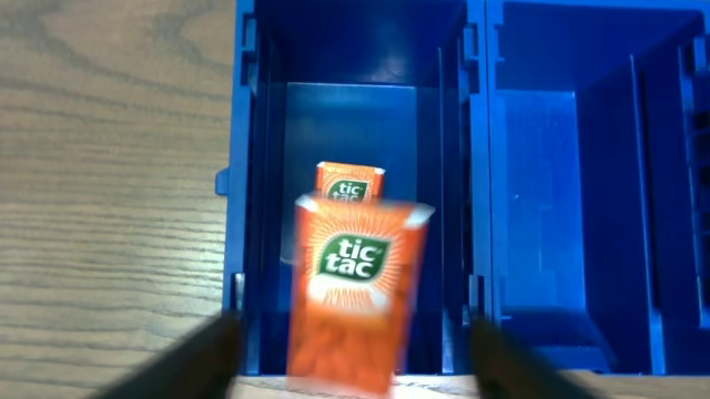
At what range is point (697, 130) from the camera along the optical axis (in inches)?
5.98

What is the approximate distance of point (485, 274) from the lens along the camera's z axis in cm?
13.0

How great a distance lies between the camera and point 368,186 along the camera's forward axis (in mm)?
186

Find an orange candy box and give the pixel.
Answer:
(357, 294)

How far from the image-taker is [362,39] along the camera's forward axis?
0.557 feet

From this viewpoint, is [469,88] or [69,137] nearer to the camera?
[469,88]

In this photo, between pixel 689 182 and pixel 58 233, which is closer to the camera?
pixel 689 182

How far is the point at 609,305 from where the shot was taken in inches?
7.61

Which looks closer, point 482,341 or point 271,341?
point 482,341

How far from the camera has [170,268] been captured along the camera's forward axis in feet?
0.69

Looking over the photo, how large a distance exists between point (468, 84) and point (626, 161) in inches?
4.23

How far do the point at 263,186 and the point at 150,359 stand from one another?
0.13m

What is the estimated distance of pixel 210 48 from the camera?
8.84 inches

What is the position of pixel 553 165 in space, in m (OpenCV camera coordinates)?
(0.126, -0.021, 0.219)

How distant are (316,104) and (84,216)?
15.2 centimetres

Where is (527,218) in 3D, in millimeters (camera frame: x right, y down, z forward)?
(108, 11, 216)

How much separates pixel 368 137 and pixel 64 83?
0.19 m

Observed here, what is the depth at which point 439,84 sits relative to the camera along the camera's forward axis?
0.17 m
